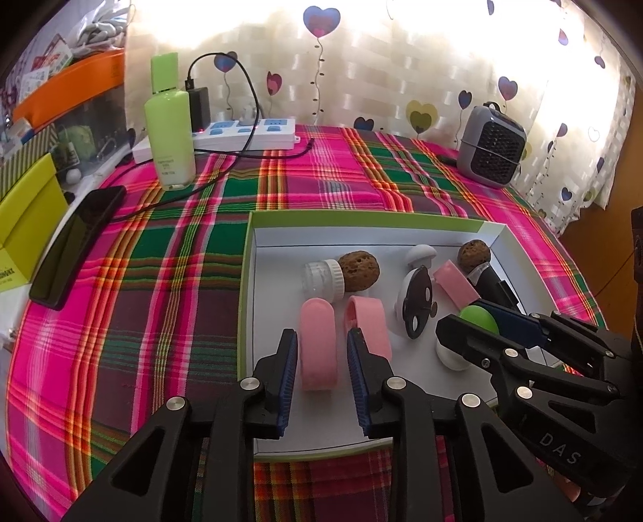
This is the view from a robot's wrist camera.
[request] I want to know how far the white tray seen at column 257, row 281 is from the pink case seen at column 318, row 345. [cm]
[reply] about 7.5 centimetres
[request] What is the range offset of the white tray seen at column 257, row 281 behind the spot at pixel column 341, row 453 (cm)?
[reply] about 8.6 centimetres
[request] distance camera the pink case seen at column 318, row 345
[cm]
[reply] about 10.8 centimetres
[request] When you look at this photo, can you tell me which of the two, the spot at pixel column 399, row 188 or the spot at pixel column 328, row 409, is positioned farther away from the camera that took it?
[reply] the spot at pixel column 399, row 188
